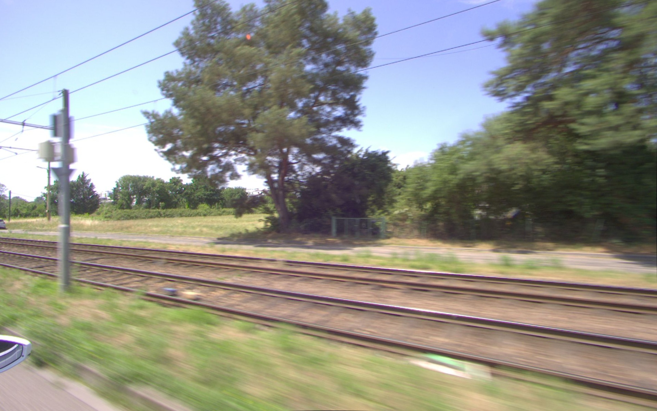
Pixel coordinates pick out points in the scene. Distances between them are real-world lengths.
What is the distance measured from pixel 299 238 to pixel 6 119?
787 inches

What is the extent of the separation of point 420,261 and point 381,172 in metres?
13.0

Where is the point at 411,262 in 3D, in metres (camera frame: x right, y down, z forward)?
(2.72, 1.60, 11.00)

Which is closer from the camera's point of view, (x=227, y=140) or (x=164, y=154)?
(x=164, y=154)

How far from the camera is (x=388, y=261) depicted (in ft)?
37.6

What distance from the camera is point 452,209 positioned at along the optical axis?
58.7 ft

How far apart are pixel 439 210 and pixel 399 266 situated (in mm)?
9087

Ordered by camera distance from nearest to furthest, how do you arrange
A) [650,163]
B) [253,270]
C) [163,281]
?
[163,281]
[253,270]
[650,163]

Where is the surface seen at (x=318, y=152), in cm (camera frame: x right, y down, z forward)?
(-60, -313, 1836)

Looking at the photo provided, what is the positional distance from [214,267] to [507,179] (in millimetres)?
13503

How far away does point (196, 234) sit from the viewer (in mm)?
27127

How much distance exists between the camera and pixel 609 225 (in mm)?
14733

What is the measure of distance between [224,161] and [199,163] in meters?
1.86

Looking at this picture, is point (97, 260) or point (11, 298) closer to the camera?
point (11, 298)

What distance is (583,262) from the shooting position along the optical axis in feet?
38.2

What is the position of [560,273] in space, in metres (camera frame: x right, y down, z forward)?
(6.02, 1.54, 8.74)

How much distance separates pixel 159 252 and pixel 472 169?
14.4 metres

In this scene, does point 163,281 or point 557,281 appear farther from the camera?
point 163,281

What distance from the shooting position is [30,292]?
255 inches

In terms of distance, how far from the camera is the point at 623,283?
25.8 ft

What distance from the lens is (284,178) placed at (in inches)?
919

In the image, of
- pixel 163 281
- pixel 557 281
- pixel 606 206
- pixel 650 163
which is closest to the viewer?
pixel 557 281

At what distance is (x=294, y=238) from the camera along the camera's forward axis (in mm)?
22030
